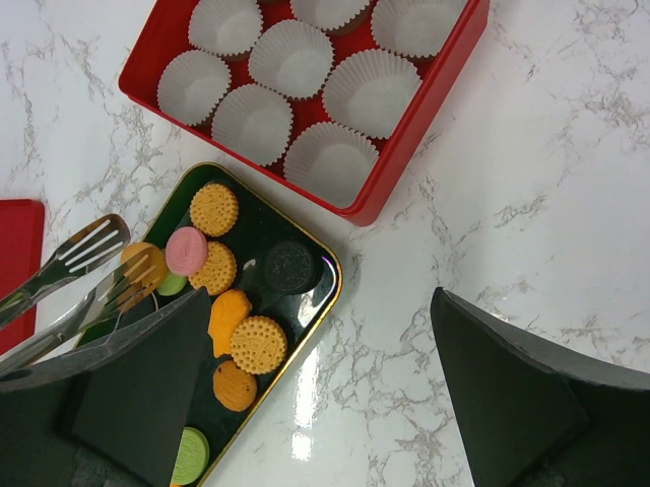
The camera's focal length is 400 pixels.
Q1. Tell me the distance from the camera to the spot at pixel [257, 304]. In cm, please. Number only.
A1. 34.6

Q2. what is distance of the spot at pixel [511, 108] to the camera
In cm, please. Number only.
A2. 30.0

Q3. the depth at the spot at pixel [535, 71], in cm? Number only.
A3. 29.7

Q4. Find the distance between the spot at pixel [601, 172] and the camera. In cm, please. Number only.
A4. 27.8

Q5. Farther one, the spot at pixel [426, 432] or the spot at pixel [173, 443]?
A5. spot at pixel [426, 432]

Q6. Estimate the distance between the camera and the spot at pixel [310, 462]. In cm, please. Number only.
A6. 32.4

